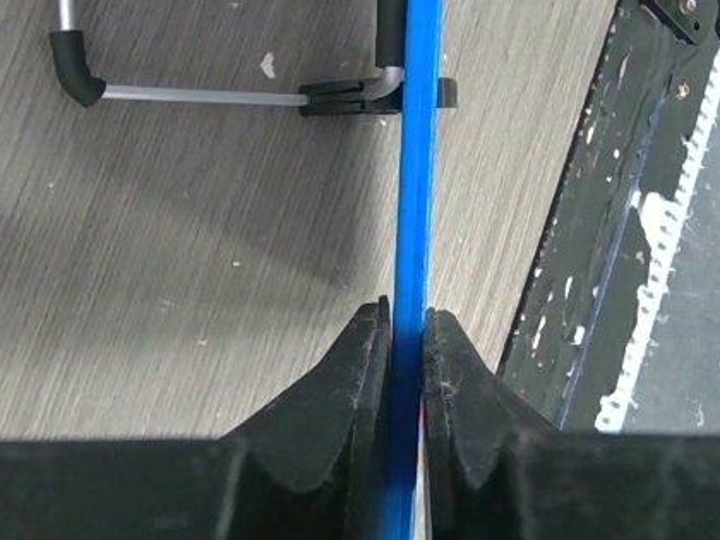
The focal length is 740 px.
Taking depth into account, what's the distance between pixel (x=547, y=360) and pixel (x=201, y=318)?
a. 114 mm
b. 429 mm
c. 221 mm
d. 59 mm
c. 221 mm
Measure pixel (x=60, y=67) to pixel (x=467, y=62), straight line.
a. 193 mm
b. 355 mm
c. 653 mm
a. 193 mm
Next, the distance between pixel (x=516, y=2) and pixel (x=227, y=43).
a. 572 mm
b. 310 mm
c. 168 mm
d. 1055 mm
c. 168 mm
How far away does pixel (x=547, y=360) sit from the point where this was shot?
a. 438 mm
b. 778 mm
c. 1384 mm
a. 438 mm
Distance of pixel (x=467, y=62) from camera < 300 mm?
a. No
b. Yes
a. No
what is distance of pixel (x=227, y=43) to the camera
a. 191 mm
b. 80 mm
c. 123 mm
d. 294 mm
d. 294 mm
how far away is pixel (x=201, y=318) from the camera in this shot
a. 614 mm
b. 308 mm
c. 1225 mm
b. 308 mm
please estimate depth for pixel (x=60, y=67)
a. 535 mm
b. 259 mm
b. 259 mm
